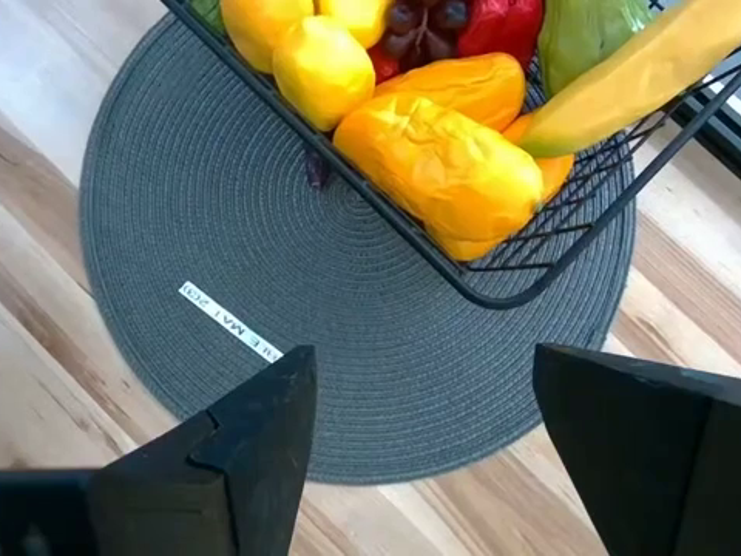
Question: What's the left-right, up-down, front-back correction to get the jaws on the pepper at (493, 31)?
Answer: Right by 54 mm, up by 88 mm and forward by 223 mm

